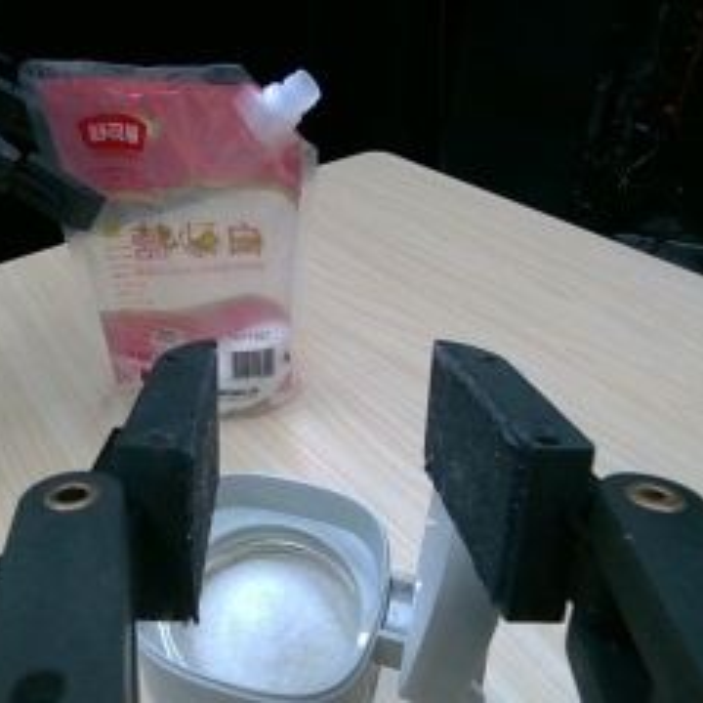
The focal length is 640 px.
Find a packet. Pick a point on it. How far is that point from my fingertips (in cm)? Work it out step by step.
Where the fingertips would meet: at (322, 387), depth ~ 11.2 cm
Packet: at (171, 136), depth ~ 30.7 cm
Forward = object depth - fingertip depth = 30.7 - 11.2 = 19.5 cm
Right of the fingertips ~ -5.7 cm
Down from the fingertips ~ -11.0 cm
Total distance = sqrt(forward**2 + right**2 + down**2) = sqrt(19.5**2 + (-5.7)**2 + (-11.0)**2) = 23.1 cm
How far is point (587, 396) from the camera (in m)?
0.400
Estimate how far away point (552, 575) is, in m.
0.075
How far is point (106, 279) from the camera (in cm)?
36.4
